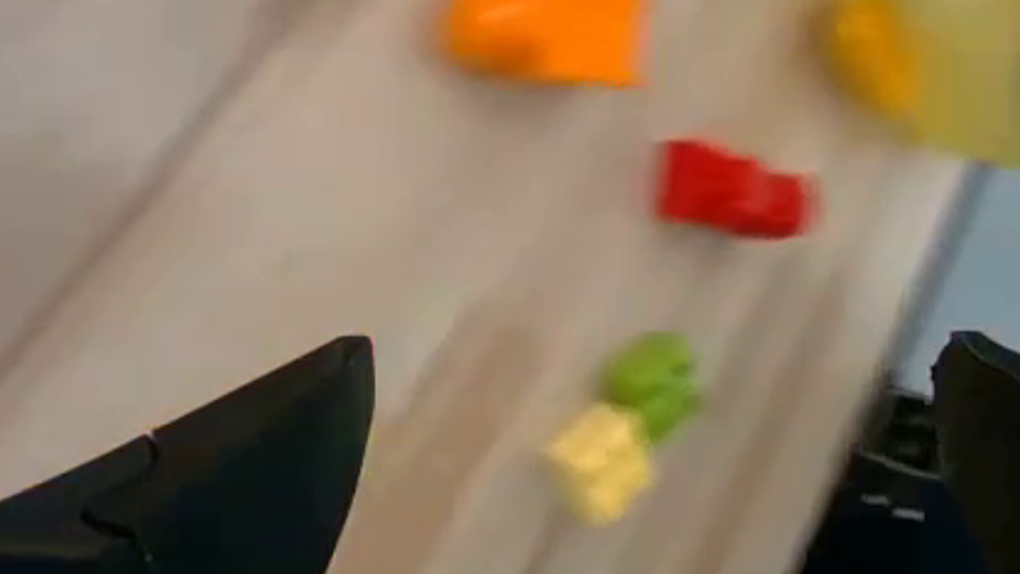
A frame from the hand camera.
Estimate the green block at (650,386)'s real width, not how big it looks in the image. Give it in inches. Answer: 1.5
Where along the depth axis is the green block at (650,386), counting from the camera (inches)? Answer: 11.8
